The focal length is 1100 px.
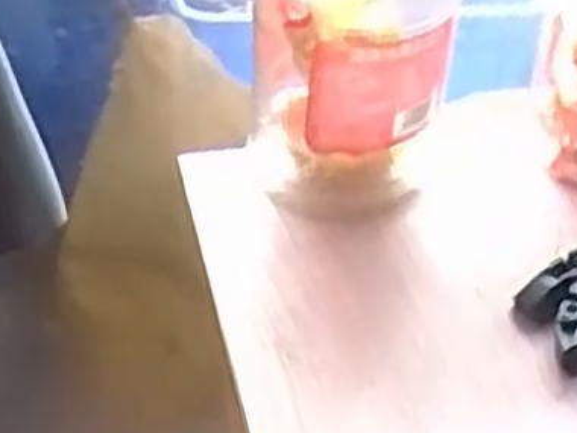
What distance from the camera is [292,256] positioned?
1.965ft

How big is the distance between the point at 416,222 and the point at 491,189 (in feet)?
0.21

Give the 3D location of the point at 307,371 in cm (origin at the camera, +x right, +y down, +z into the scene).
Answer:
(0.9, 7.5, 52.9)

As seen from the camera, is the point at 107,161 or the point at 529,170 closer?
the point at 529,170

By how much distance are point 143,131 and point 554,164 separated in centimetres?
46.0

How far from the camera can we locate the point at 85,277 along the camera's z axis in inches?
44.57

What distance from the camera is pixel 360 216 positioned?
0.63 meters

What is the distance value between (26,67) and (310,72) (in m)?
0.37

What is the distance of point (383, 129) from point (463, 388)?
15.6 centimetres

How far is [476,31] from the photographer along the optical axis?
47.75 inches

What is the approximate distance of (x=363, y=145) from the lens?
24.13 inches

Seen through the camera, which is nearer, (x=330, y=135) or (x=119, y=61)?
(x=330, y=135)

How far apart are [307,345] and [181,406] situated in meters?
0.66

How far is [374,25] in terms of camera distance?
0.59 metres

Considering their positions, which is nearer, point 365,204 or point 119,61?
point 365,204

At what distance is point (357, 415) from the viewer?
1.655 ft

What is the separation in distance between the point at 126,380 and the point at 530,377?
72.7 centimetres

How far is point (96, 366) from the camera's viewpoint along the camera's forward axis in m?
1.18

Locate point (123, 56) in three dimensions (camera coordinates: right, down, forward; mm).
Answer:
(-141, -137, 953)

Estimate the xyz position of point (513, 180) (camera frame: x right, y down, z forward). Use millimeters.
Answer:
(138, -22, 672)

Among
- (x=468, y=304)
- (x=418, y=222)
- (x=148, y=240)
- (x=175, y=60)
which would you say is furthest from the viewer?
(x=148, y=240)

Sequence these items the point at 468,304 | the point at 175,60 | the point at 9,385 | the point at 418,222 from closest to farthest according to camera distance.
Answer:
1. the point at 468,304
2. the point at 418,222
3. the point at 175,60
4. the point at 9,385

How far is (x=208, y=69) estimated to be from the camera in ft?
3.19
